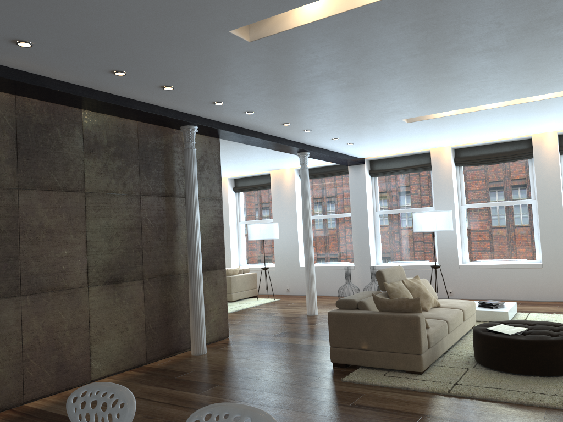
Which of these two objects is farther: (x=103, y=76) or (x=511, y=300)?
(x=511, y=300)

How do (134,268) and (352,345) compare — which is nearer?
(352,345)

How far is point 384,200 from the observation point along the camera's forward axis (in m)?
10.8

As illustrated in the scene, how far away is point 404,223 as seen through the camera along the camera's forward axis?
10478mm

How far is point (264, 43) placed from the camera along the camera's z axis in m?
3.96

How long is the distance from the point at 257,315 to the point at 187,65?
5.55 meters

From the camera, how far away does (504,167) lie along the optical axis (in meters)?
9.46

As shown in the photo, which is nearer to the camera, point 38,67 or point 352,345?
point 38,67

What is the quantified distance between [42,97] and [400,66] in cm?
347

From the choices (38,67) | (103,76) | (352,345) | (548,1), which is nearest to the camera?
(548,1)

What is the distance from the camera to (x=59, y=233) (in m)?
4.93

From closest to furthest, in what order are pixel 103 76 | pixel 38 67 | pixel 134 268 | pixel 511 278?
pixel 38 67 < pixel 103 76 < pixel 134 268 < pixel 511 278

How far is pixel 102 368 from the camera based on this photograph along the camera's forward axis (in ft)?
17.2

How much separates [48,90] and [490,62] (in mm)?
4205

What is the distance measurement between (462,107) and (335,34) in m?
3.26

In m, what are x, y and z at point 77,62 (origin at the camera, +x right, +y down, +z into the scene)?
(-1.74, -1.26, 4.16)

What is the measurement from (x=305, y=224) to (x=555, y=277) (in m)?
4.52

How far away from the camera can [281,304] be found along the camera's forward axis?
402 inches

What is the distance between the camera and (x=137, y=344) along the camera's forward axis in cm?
564

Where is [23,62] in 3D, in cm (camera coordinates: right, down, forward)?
(-216, -125, 408)

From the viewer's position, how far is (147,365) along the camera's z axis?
5721 mm

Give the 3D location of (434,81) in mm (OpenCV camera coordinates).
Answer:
(1638, -1391, 5236)

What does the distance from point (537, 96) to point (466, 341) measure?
3.26 meters
